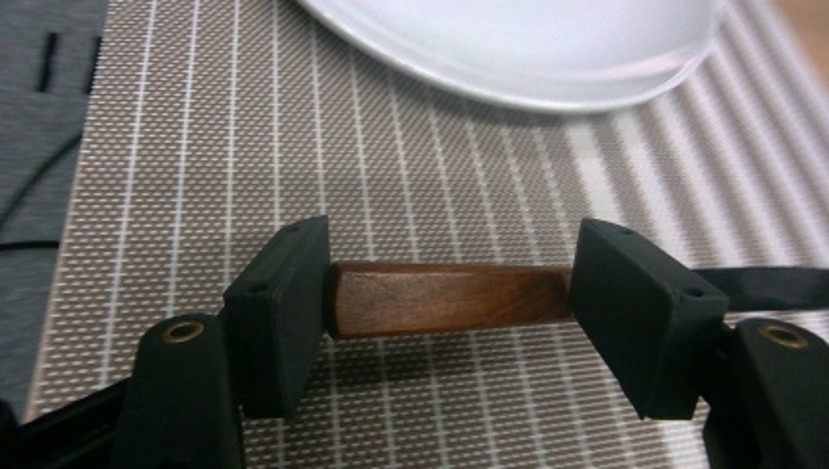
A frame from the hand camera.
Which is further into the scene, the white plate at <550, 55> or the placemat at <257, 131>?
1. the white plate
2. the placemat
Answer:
1
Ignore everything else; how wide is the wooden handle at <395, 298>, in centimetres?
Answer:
1.6 centimeters.
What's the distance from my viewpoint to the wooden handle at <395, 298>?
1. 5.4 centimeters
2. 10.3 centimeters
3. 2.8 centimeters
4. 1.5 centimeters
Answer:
2
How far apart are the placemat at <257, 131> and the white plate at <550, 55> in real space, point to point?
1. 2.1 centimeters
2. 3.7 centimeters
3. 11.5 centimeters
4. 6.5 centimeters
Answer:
3
